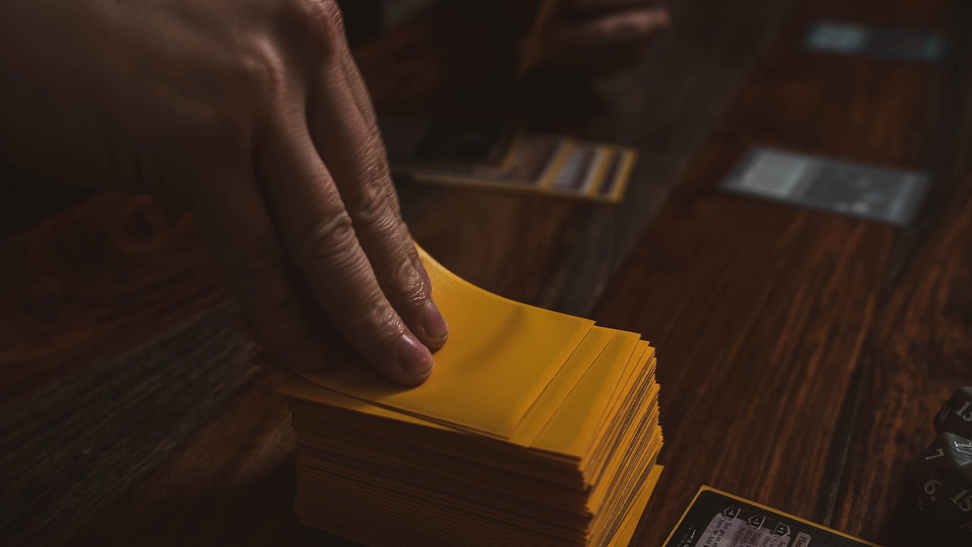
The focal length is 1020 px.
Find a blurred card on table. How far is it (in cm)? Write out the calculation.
Position in the image: (828, 185)
Opposite edges: (733, 171), (920, 198)
Apparent size = √((920 − 733)² + (198 − 171)²) = 189 px
Actual size ≈ 8.3 cm
Depth = focal length × actual size / apparent size = 1020 × 8.3 / 189 = 44.8 cm
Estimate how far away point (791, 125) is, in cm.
51.5
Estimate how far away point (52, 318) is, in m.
0.353
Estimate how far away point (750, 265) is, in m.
0.384
